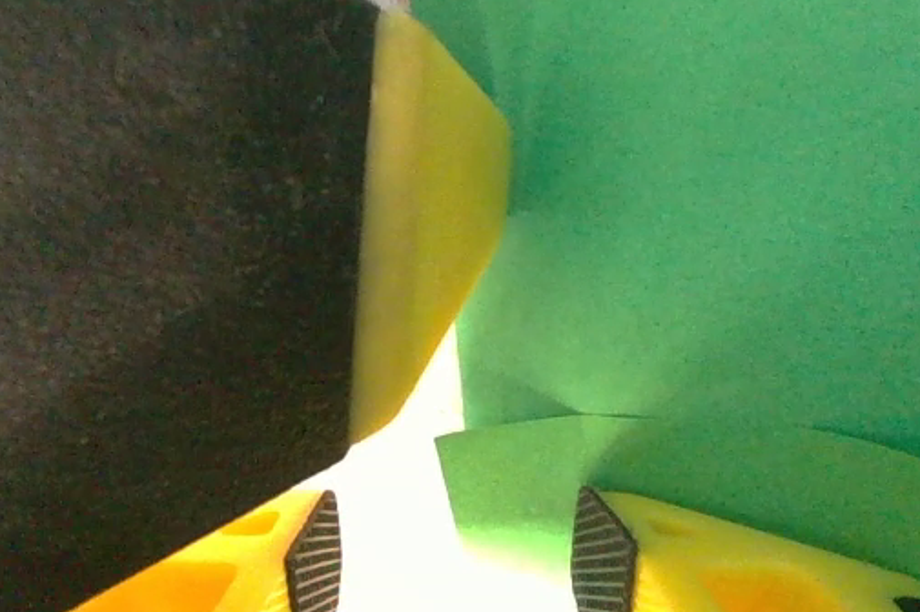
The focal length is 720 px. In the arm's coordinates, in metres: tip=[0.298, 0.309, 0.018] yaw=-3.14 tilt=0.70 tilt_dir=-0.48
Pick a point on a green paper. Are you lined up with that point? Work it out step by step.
Green paper: at (851, 498)
Where the gripper would land if it went straight down: (506, 493)
Error right in the picture ≈ 0.043 m
Error up in the picture ≈ 0.012 m
Picture right, in the arm's axes = (cos(yaw), sin(yaw)) = (cos(-3.14), sin(-3.14)) = (-1.000, -0.002)
Picture up, in the arm's axes = (-sin(yaw), cos(yaw)) = (0.002, -1.000)
Move = error right × picture right + error up × picture up = 0.043 × (-1.000, -0.002) + 0.012 × (0.002, -1.000) = (-0.043, -0.012) m
Goal = tip + move = (0.298, 0.309) + (-0.043, -0.012) = (0.255, 0.297) m
Length of the move = √((-0.043)² + (-0.012)²) = 0.045 m
Lined up (within 0.02 m)? 0.045 ≥ 0.02, so no
